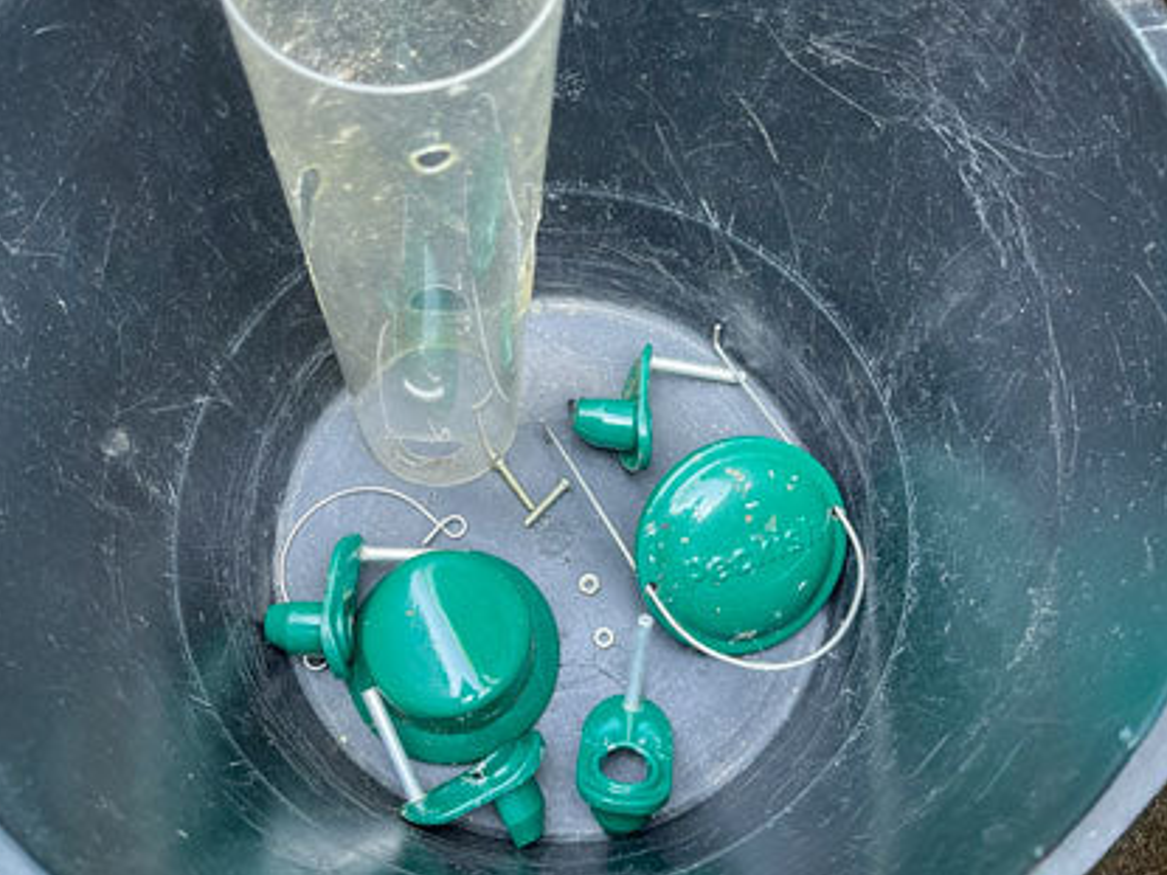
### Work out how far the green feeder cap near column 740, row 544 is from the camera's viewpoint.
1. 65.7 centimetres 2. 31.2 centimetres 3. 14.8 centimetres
1

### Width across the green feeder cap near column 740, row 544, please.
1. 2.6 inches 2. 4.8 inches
1

